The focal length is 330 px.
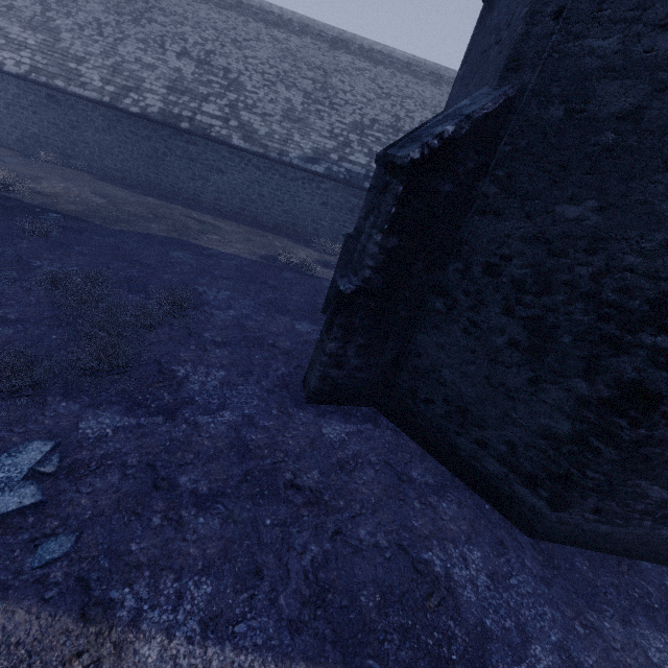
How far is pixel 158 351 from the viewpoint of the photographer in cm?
598

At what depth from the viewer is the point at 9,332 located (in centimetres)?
535

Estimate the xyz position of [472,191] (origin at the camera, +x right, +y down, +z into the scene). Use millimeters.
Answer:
(1862, -1918, 4496)

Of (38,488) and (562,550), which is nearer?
(38,488)

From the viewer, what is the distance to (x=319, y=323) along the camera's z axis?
870cm

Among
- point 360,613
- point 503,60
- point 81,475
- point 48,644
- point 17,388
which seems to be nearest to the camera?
point 48,644

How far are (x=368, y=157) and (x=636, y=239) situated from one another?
13389 millimetres

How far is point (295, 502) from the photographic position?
14.0ft

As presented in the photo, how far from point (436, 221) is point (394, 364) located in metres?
2.46

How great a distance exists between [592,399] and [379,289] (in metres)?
2.99

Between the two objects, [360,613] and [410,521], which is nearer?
[360,613]

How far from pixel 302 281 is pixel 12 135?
49.0ft

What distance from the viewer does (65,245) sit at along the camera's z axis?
8344 millimetres

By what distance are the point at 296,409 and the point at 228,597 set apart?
2.81 meters

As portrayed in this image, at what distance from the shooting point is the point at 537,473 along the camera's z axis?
15.0ft

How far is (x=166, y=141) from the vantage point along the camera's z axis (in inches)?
556

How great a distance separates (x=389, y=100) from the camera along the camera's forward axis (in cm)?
1630

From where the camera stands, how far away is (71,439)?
4.12 meters

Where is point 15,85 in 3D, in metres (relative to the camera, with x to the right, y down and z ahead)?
(-12.87, -10.05, 13.48)

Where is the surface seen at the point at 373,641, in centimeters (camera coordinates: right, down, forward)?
(38, 300, 326)

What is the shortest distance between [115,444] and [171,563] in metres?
1.72

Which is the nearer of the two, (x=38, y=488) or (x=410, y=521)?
(x=38, y=488)

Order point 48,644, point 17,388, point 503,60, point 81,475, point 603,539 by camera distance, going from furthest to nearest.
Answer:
point 603,539, point 17,388, point 503,60, point 81,475, point 48,644
